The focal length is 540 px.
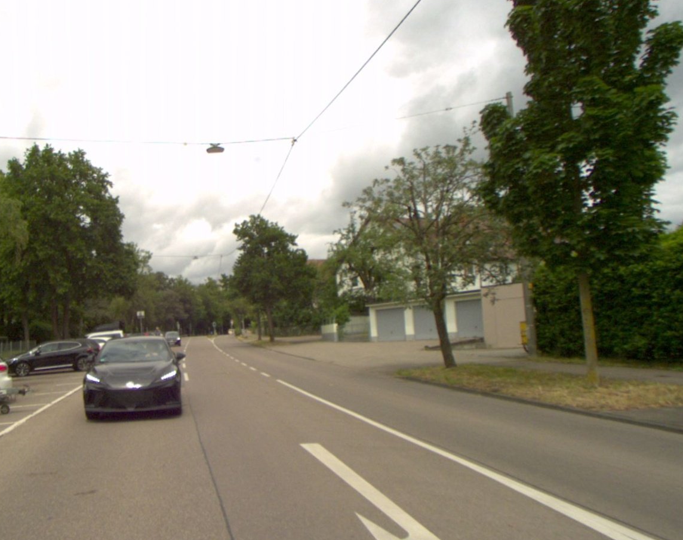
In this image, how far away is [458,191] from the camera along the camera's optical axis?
15748 millimetres

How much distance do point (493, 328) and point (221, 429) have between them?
23.5 metres

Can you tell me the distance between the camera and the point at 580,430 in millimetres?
9065

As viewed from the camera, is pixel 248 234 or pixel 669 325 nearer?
pixel 669 325

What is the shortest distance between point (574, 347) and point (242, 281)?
106 feet

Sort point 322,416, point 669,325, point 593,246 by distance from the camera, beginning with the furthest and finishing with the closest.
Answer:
point 669,325, point 593,246, point 322,416

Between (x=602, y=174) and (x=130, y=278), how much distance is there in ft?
101

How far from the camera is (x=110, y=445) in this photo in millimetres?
7287

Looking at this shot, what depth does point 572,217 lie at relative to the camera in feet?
41.7

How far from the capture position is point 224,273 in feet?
146

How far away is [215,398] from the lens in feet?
41.9

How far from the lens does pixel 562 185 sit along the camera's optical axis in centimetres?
1282

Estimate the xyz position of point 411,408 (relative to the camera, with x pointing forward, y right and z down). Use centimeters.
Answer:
(1131, 123, 274)

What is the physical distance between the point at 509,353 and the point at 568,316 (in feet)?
21.0

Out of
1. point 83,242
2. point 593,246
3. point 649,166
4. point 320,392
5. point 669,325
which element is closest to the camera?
point 593,246

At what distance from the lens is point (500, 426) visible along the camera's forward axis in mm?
9442

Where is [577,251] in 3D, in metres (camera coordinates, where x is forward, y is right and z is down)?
(11.31, 3.87, -0.24)

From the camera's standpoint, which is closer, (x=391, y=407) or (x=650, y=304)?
(x=391, y=407)

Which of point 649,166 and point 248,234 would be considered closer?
point 649,166

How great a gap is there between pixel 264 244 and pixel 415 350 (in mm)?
20897

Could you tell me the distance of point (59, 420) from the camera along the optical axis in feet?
30.9

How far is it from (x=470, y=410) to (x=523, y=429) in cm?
195

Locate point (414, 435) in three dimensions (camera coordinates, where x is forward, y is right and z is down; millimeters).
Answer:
(8540, 976, 2477)
